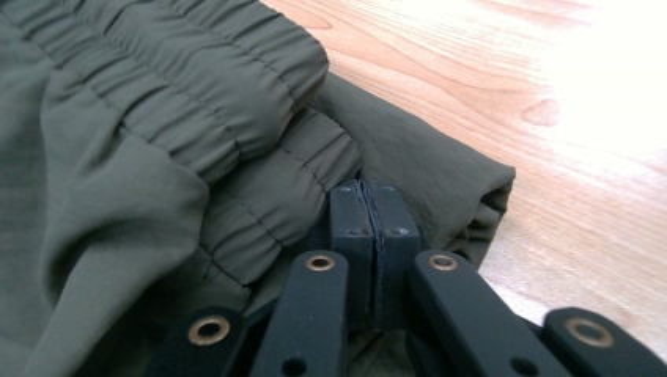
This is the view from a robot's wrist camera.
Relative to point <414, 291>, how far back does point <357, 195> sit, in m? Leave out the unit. 0.025
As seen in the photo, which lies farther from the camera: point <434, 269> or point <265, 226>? point <265, 226>
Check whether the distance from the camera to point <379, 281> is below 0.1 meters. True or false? True.
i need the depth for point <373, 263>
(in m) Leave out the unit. 0.081
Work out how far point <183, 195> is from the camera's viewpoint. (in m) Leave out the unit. 0.088
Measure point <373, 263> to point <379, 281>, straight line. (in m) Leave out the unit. 0.005
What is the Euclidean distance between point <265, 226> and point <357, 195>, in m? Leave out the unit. 0.027
